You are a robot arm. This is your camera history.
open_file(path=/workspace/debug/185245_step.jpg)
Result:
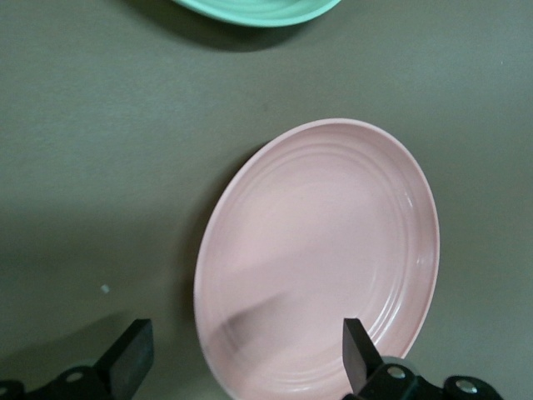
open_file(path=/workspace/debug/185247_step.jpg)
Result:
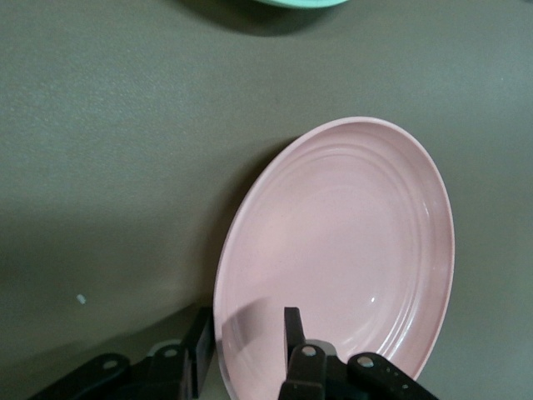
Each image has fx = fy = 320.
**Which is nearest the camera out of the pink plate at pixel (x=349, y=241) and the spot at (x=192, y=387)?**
In the depth comparison of the pink plate at pixel (x=349, y=241) and the spot at (x=192, y=387), the closer one is the spot at (x=192, y=387).

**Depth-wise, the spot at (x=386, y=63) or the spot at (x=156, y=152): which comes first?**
Between the spot at (x=156, y=152) and the spot at (x=386, y=63), the nearer to the camera turns out to be the spot at (x=156, y=152).

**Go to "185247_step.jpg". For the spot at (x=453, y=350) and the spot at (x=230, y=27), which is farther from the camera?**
Ranking the spot at (x=453, y=350) and the spot at (x=230, y=27) by depth, the farther comes out as the spot at (x=453, y=350).

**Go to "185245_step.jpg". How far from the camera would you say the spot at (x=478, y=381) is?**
Along the camera's viewing axis, the spot at (x=478, y=381) is 96mm out.

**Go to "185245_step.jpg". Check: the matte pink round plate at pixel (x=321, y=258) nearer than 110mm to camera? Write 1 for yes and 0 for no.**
0

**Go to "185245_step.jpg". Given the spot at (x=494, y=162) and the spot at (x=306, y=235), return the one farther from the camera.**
Between the spot at (x=494, y=162) and the spot at (x=306, y=235), the one lying at greater depth is the spot at (x=494, y=162).

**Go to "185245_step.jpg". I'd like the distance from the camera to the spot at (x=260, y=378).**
Looking through the camera, the spot at (x=260, y=378) is about 203mm away.

